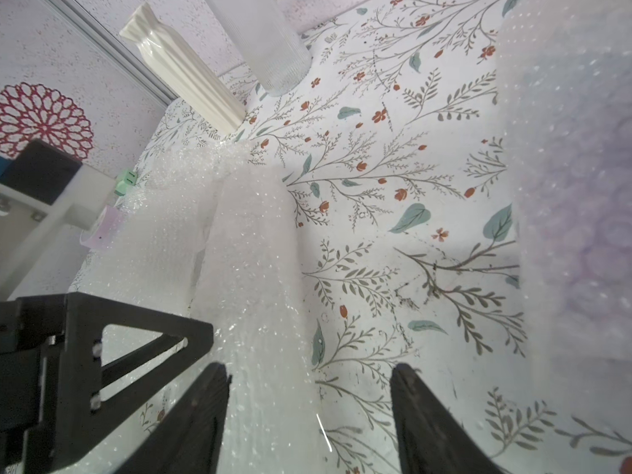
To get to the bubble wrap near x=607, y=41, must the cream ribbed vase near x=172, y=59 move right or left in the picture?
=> Right
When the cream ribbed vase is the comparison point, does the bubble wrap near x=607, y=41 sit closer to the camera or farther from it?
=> Closer
